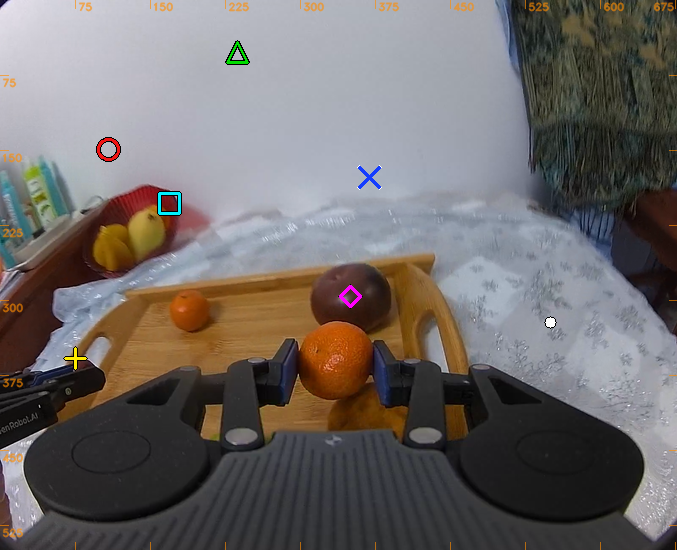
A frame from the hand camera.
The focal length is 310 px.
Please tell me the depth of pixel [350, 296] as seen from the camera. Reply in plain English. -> Around 23.7cm.
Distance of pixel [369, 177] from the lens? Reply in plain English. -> 59.4cm.
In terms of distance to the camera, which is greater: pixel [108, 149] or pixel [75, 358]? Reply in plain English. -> I think pixel [108, 149].
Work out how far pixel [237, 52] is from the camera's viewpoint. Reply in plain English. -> It's 46.3cm away.
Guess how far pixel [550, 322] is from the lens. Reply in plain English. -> I'd say 23.2cm.
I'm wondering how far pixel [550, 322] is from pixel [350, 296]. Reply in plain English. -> The distance is about 18.3cm.
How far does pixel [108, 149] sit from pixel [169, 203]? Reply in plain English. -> They're about 26.7cm apart.
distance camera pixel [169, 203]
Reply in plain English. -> 54.5cm from the camera.
